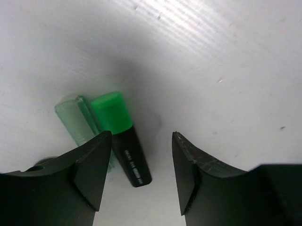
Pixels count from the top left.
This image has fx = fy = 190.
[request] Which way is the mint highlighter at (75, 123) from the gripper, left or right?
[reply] Left
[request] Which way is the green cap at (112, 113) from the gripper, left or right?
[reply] Left
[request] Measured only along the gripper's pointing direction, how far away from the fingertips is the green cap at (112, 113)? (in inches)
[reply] Approximately 0.6 in
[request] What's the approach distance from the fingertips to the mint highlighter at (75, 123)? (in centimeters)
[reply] Approximately 1.4 cm
